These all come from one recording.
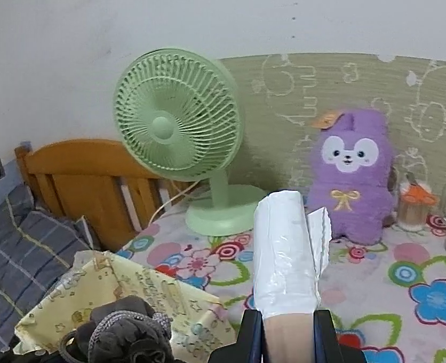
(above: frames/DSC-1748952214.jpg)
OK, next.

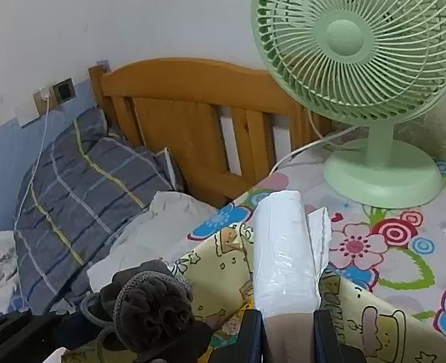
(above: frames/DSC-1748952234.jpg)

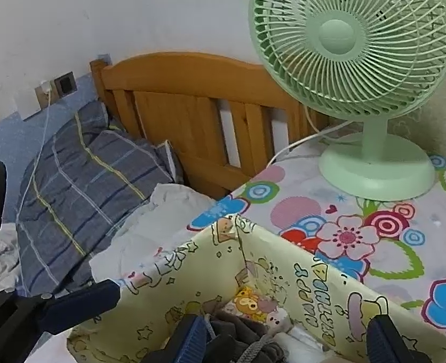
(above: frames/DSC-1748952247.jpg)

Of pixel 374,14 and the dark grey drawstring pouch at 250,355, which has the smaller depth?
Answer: the dark grey drawstring pouch at 250,355
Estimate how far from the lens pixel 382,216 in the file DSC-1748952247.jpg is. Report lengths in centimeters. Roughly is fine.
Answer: about 36cm
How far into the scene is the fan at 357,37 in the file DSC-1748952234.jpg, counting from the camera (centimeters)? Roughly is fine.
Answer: about 25cm
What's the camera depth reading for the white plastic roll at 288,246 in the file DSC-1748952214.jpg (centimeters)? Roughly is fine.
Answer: about 13cm
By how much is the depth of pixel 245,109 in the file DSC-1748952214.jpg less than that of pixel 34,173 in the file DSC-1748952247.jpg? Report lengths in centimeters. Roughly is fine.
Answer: 34cm
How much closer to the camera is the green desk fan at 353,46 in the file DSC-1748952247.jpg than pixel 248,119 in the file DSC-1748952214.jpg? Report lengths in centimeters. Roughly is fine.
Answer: 39cm
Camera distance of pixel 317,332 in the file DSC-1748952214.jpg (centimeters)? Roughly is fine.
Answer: about 10cm
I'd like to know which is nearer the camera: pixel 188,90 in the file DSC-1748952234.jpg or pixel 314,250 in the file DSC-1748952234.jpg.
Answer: pixel 314,250 in the file DSC-1748952234.jpg
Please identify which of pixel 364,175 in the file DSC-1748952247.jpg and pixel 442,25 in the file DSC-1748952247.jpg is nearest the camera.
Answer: pixel 442,25 in the file DSC-1748952247.jpg
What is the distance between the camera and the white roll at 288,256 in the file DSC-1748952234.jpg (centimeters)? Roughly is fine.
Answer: about 13cm
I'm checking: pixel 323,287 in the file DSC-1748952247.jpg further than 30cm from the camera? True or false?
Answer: false
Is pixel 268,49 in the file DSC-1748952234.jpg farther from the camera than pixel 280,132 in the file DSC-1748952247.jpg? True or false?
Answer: false
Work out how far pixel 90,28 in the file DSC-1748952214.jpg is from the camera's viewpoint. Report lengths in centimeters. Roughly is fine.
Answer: about 79cm
